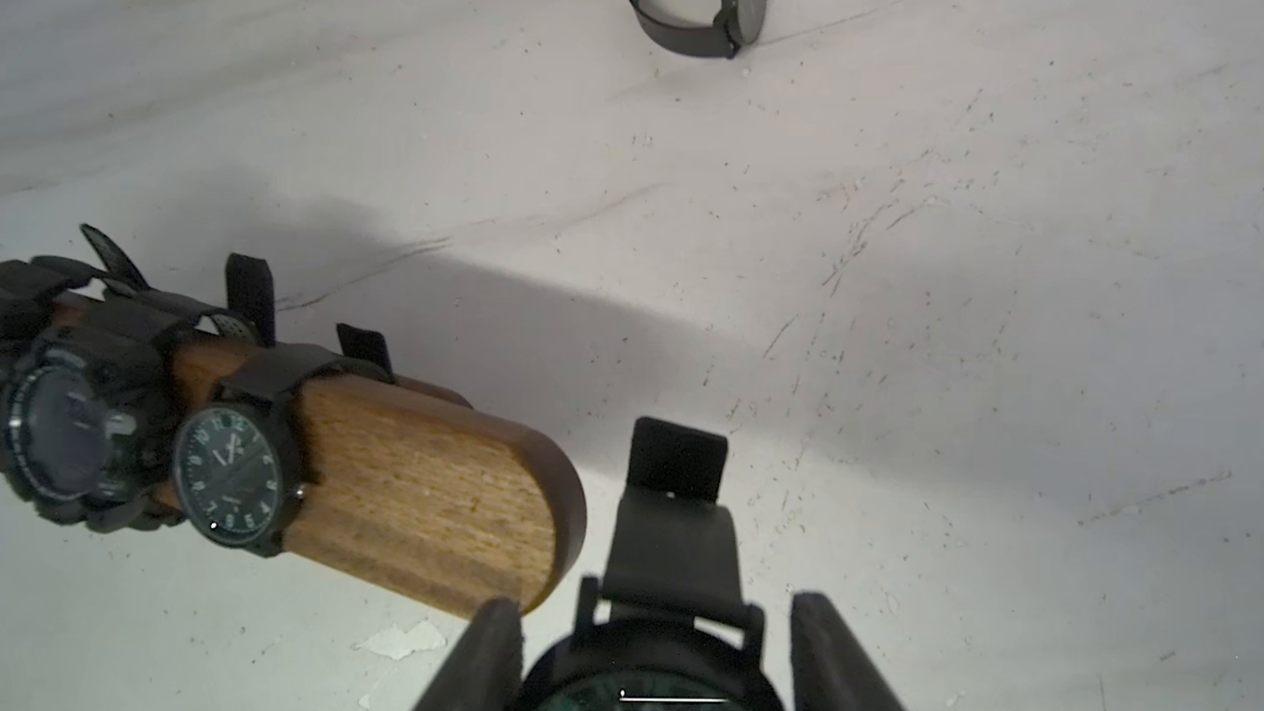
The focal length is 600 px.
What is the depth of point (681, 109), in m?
0.280
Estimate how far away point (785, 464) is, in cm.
23.5
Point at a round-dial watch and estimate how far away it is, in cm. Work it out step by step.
Location: (88, 401)
Edge pixels: (14, 377), (175, 426)
Apparent size = √((175 - 14)² + (426 - 377)²) = 168 px
Physical size ≈ 5.1 cm
Distance from the camera = focal length · physical size / apparent size = 600 · 5.1 / 168 = 18.2 cm
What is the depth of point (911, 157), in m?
0.257
